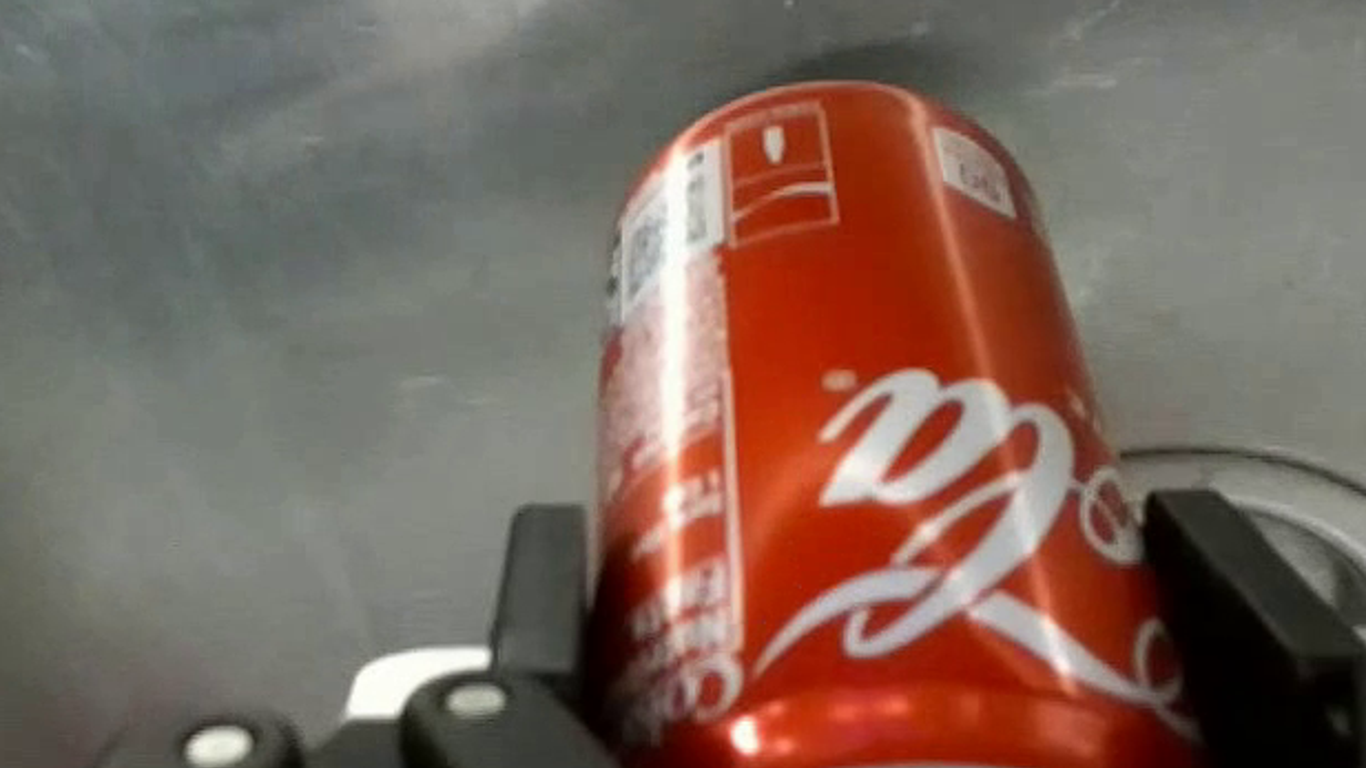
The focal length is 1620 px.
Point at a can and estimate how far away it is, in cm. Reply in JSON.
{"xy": [882, 647], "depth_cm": 11.9}
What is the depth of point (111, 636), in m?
0.268
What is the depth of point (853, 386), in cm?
13.8
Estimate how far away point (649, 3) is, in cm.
21.0
